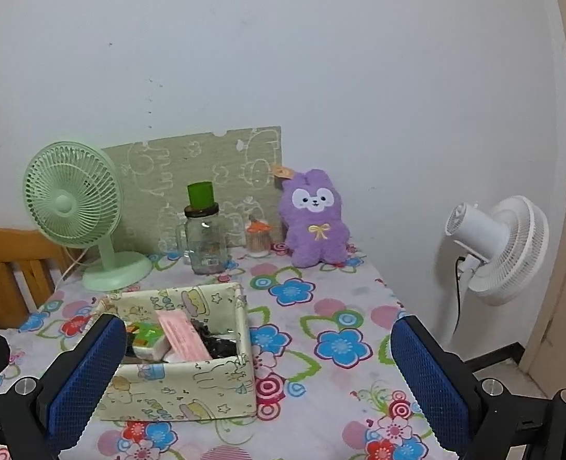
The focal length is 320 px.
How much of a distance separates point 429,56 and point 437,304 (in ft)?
2.438

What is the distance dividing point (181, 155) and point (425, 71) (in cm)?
65.2

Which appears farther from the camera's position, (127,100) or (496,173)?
(496,173)

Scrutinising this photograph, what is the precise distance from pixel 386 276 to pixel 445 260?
0.206m

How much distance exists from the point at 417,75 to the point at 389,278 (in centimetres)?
55.9

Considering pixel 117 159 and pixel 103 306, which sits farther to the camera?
pixel 117 159

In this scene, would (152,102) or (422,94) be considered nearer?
(152,102)

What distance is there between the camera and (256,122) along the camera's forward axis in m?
0.704

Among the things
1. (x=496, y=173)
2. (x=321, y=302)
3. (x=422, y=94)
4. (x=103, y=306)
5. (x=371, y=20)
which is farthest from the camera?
(x=496, y=173)

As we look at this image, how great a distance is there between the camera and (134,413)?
28.6cm

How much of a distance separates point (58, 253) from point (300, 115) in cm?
72.2

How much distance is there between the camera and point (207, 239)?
2.090 feet

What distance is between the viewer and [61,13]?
1.722 feet

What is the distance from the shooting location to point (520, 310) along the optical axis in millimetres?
1045

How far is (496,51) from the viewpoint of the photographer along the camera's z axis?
68.6 centimetres

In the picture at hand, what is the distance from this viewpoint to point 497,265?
647 mm

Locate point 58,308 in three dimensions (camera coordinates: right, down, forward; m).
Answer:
(-0.456, 0.164, 0.524)

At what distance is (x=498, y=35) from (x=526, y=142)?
0.352 m

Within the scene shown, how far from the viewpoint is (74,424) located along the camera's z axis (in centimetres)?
6.1

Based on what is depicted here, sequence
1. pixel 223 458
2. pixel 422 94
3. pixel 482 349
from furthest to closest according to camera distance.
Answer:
pixel 482 349 > pixel 422 94 > pixel 223 458

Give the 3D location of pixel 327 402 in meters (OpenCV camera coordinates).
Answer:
(0.055, 0.201, 0.334)

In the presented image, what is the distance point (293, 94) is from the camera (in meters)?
0.689

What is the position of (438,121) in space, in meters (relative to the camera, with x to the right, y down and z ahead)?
(0.418, -0.284, 0.745)
